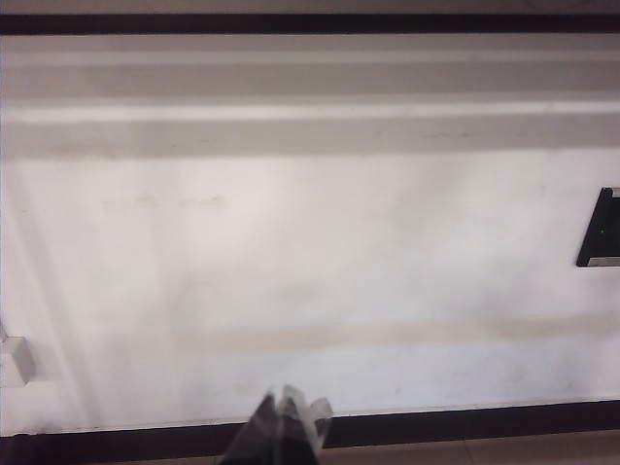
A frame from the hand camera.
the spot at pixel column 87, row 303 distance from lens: 823 mm
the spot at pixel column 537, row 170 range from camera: 736 mm
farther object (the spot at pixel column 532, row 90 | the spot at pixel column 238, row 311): the spot at pixel column 238, row 311
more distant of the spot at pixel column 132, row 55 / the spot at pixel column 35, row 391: the spot at pixel column 35, row 391
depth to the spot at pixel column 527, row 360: 949 mm
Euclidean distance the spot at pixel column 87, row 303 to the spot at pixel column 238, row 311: 274 mm
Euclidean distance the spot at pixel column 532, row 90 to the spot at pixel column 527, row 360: 580 mm
